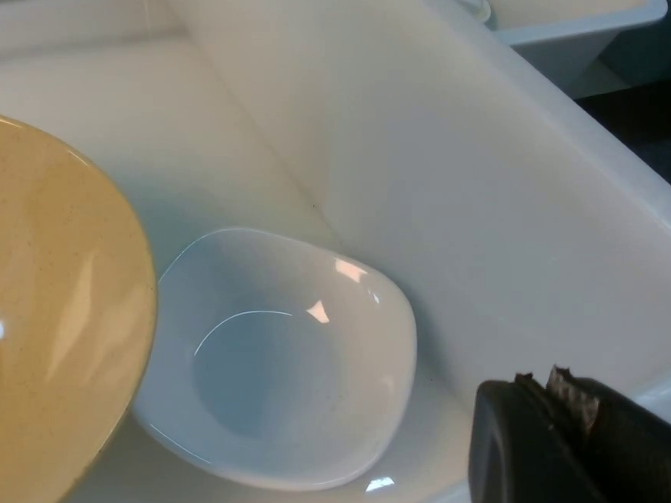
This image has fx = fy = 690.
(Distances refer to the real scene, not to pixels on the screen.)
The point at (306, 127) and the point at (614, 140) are 0.183 m apart.
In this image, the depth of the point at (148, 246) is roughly 0.264 m.
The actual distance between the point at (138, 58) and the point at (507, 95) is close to 0.307 m.
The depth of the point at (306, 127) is 0.391 m.
